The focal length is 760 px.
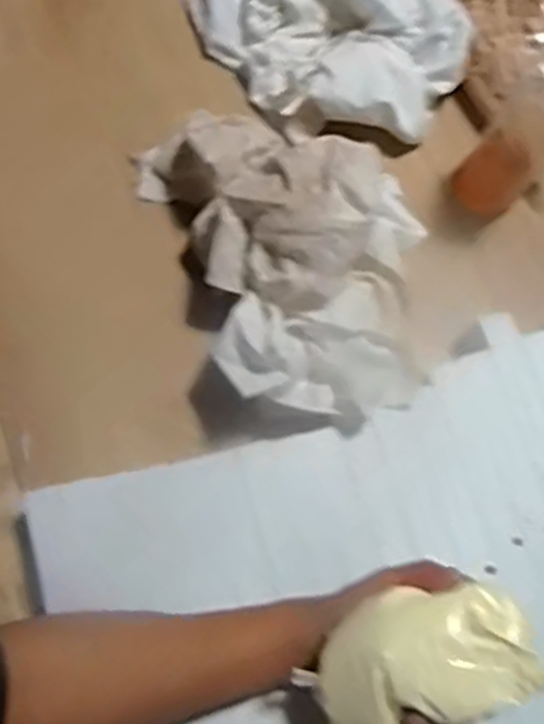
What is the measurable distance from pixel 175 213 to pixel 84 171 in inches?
3.64

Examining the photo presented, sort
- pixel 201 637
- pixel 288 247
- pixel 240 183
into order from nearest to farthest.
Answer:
pixel 201 637, pixel 288 247, pixel 240 183

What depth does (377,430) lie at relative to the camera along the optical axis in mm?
563

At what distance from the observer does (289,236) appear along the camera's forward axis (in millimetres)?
537

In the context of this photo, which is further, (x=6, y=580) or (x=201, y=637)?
(x=6, y=580)

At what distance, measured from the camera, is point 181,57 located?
0.685 meters

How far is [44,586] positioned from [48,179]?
0.346m

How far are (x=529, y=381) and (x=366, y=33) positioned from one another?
1.069ft

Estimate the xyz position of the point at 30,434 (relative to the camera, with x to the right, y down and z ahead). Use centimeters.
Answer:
(-19.0, 5.7, 58.7)

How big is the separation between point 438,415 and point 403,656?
19.0 centimetres

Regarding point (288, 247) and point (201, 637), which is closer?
point (201, 637)

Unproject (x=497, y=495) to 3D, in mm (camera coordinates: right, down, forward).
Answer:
(160, 96, 557)

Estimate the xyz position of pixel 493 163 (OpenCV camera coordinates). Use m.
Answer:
(0.172, -0.155, 0.612)

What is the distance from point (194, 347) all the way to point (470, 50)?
338 millimetres

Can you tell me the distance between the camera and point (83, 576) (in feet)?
1.803

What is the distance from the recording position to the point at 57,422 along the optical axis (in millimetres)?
590

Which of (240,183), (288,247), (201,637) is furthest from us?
(240,183)

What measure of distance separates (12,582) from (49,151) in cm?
37.0

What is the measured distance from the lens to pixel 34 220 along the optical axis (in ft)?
2.112

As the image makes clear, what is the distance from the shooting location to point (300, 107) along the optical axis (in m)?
0.652

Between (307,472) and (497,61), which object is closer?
(307,472)

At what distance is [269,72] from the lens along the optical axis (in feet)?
2.210

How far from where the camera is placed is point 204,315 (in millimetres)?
619
